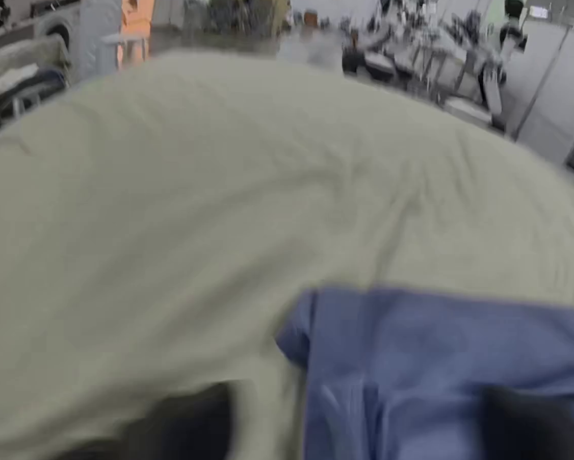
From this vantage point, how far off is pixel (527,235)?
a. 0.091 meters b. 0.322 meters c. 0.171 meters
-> b
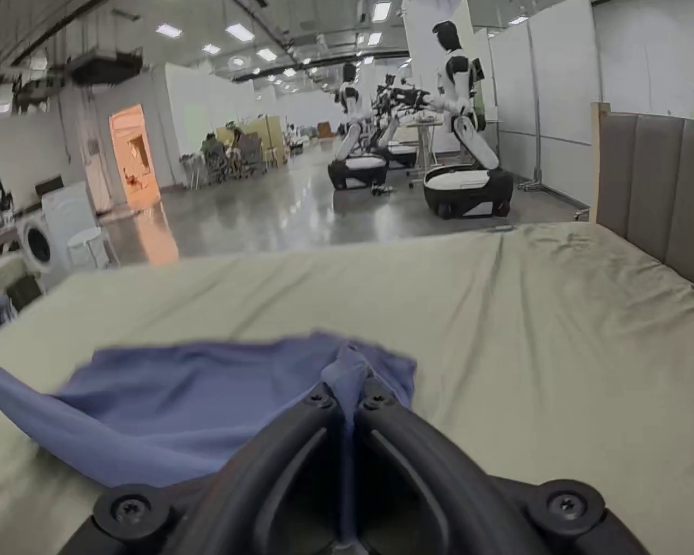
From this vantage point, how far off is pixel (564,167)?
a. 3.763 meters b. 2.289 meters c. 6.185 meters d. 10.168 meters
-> b
